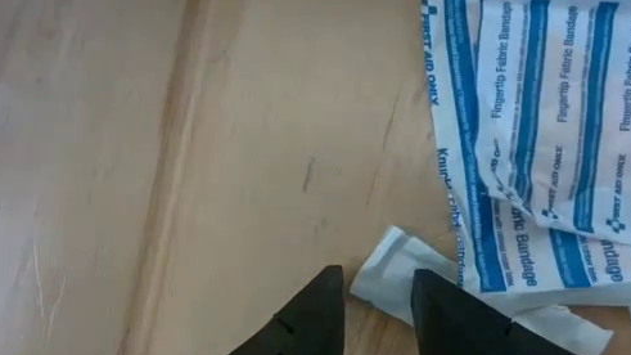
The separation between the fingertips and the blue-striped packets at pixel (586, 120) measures 6.2 cm.
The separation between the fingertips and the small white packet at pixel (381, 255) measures 1.1 cm.
